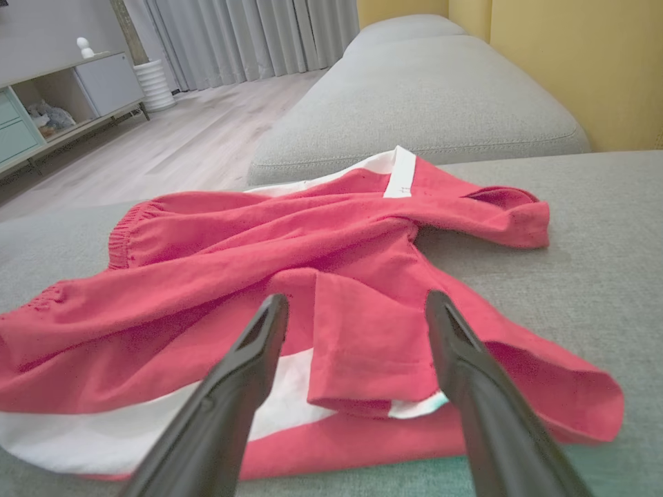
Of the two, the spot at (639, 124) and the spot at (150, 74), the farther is the spot at (150, 74).
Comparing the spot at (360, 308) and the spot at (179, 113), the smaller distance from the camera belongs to the spot at (360, 308).
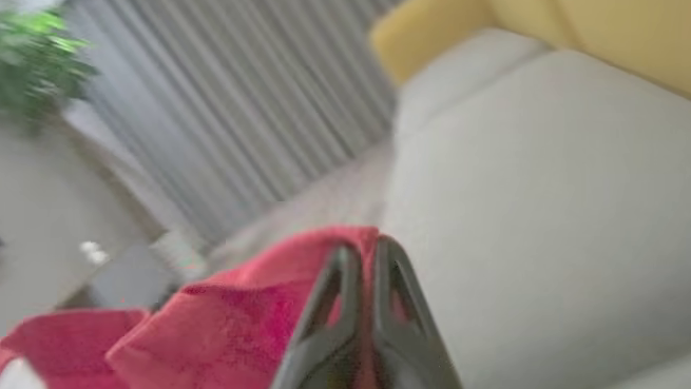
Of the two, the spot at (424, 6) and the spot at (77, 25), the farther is the spot at (77, 25).
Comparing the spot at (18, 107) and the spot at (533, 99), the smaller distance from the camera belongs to the spot at (533, 99).
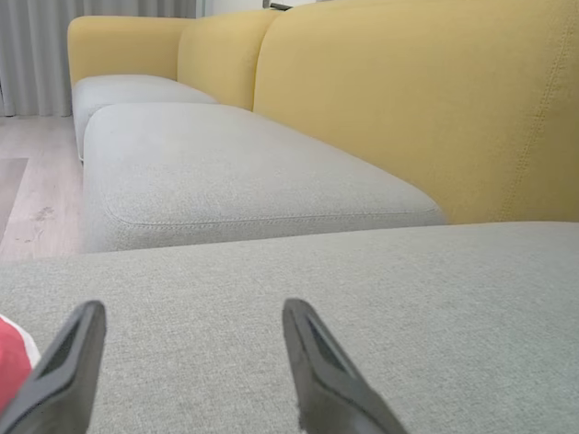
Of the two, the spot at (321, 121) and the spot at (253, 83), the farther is the spot at (253, 83).
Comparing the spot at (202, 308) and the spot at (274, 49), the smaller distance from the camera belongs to the spot at (202, 308).
